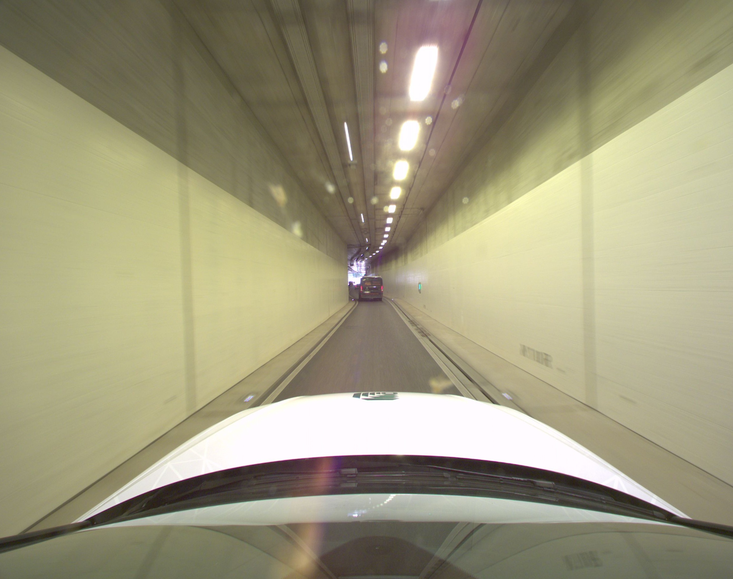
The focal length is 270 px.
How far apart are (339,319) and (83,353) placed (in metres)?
10.7

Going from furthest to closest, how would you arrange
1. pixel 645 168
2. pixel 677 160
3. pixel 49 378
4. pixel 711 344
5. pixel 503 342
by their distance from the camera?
1. pixel 503 342
2. pixel 645 168
3. pixel 677 160
4. pixel 711 344
5. pixel 49 378

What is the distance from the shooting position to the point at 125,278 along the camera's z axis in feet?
8.31

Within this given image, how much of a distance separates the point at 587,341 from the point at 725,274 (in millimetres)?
1534

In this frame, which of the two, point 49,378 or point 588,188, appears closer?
point 49,378

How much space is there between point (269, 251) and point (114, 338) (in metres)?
3.88

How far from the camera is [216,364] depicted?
12.7ft

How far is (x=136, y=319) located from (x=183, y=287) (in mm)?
728

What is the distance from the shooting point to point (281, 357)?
238 inches

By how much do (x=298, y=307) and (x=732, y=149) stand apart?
7.92 m

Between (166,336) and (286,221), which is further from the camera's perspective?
(286,221)

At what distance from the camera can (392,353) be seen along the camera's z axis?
6463 mm

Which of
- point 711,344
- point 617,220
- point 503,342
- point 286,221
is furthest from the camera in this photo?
point 286,221

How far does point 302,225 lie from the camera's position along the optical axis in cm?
889

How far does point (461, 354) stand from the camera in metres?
6.09

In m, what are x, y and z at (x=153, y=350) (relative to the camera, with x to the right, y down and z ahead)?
(-2.23, 0.63, 2.80)

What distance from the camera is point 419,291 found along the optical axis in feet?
51.5

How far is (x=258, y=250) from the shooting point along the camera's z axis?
17.8 ft

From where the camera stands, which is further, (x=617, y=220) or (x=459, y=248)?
(x=459, y=248)

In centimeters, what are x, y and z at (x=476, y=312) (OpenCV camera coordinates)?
(268, 63, 701)

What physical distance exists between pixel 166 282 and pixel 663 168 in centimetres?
496

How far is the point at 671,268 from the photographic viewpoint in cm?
237

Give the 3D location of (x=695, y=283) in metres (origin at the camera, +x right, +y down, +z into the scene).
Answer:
(2.58, -0.04, 2.19)
